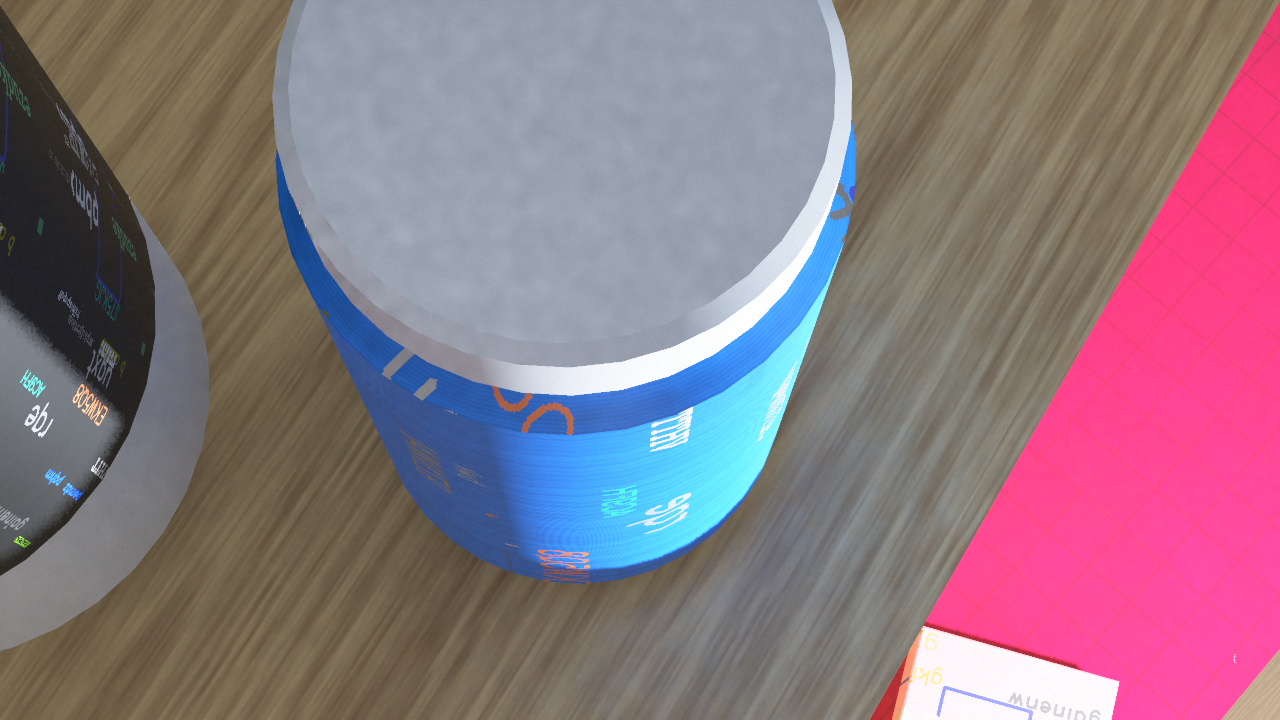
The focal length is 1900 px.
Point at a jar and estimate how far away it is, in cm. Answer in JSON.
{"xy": [568, 252], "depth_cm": 19.4}
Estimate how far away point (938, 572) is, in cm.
31.4
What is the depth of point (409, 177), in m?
0.196
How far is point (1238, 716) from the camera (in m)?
1.602
